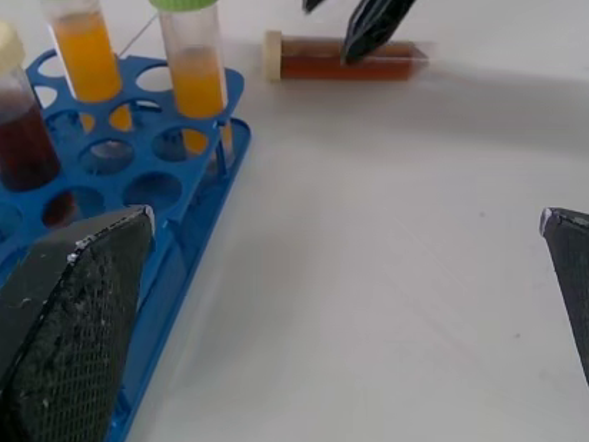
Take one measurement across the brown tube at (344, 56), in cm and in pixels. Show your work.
True size ≈ 10.9 cm
Endpoints: (263, 56), (425, 56)
Size in the image = 425 − 263 = 162 px
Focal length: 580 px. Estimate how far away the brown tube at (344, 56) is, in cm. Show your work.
Distance from the camera = focal length × true size / size in the image = 580 × 10.9 / 162 = 39.0 cm
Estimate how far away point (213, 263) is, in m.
0.29
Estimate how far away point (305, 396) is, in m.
0.24
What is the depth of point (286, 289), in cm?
28.0
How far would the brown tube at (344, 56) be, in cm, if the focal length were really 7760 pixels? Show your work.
Distance from the camera = focal length × true size / size in the image = 7760 × 10.9 / 162 = 522.1 cm
